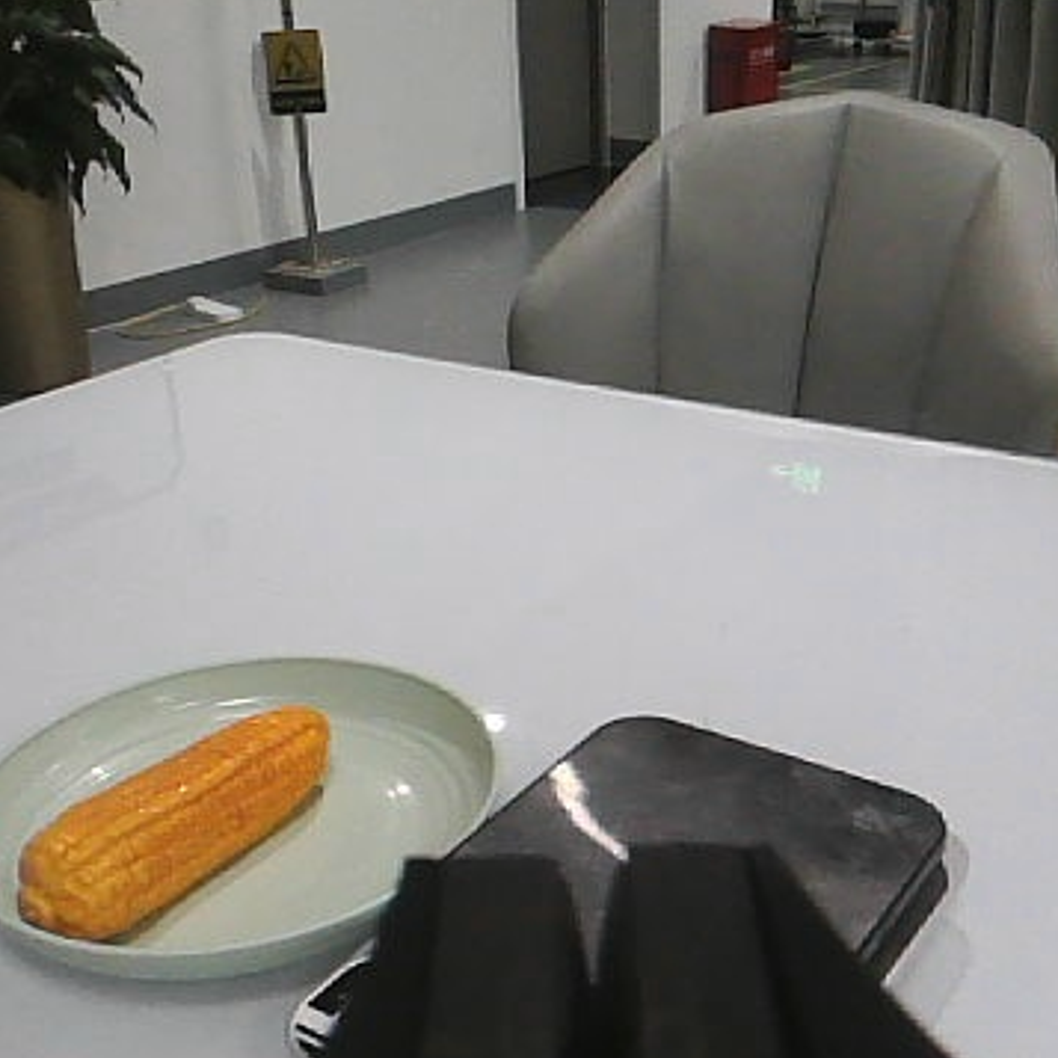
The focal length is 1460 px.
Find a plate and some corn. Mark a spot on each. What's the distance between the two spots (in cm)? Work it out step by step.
Plate: pixel (410, 754), depth ≈ 59.3 cm
Corn: pixel (140, 843), depth ≈ 49.3 cm
Gap in the image plane ≈ 8.2 cm
Depth gap = 59.3 - 49.3 = 10.0 cm
Straight-line distance = sqrt(gap in the image plane^2 + depth gap^2) = sqrt(8.2^2 + 10.0^2) = 12.9 cm
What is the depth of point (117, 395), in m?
1.09
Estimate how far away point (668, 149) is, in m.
1.30
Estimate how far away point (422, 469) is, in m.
0.92
